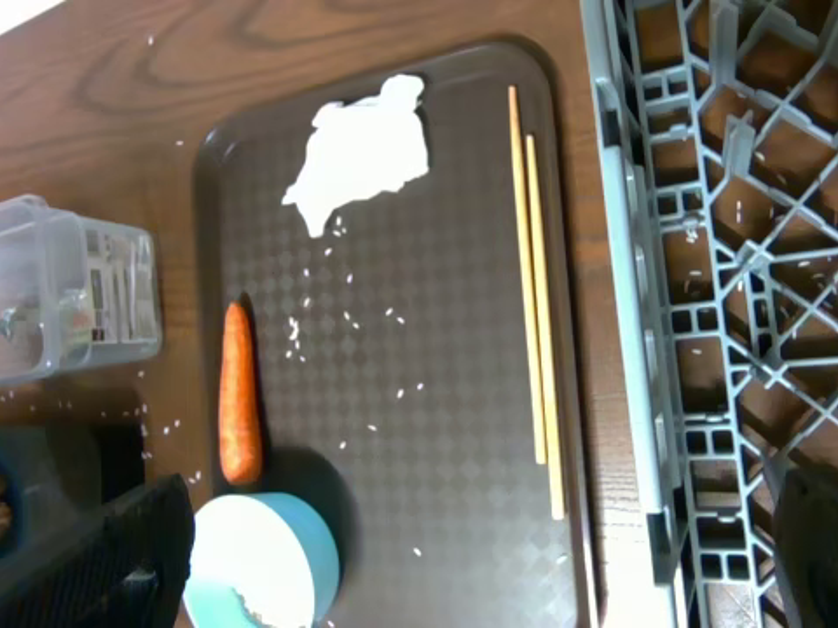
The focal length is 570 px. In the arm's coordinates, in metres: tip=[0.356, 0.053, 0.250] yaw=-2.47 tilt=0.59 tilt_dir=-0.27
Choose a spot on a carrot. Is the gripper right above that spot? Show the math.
Carrot: at (238, 419)
Where the gripper would land: (626, 406)
Offset right in the picture ≈ -0.294 m
Offset up in the picture ≈ -0.033 m
Picture right, in the arm's axes = (cos(yaw), sin(yaw)) = (cos(-2.47), sin(-2.47)) = (-0.783, -0.622)
Picture up, in the arm's axes = (-sin(yaw), cos(yaw)) = (0.622, -0.783)
Move = offset right · picture right + offset up · picture up = -0.294 · (-0.783, -0.622) + (-0.033) · (0.622, -0.783) = (0.210, 0.209) m
New position = tip + move = (0.356, 0.053) + (0.210, 0.209) = (0.566, 0.262) m
Length of the move = √(0.210² + 0.209²) = 0.296 m
Lined up (within 0.02 m)? 0.296 ≥ 0.02, so no
